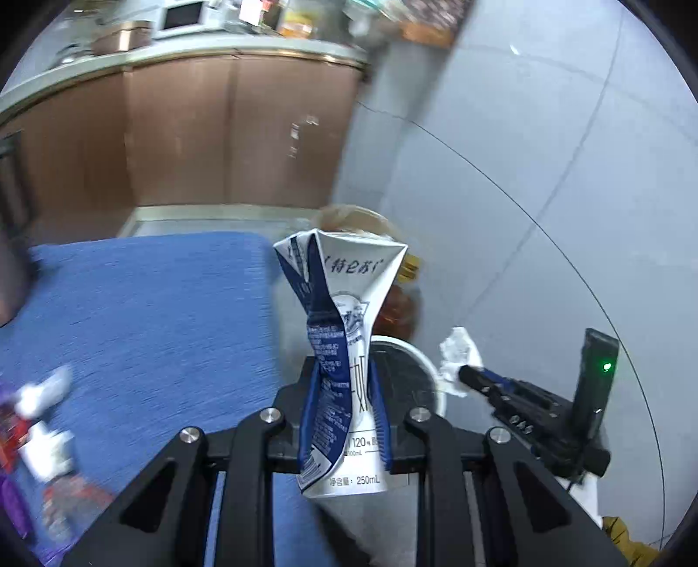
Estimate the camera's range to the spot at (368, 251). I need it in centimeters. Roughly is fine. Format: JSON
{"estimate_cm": 11}
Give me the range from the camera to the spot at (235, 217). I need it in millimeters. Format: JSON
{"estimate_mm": 1081}
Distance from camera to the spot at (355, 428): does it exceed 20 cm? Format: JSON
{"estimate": false}
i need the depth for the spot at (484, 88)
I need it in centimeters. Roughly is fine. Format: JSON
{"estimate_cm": 40}
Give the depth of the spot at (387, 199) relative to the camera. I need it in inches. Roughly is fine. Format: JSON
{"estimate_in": 36}
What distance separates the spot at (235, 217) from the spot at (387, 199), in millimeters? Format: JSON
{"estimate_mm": 658}
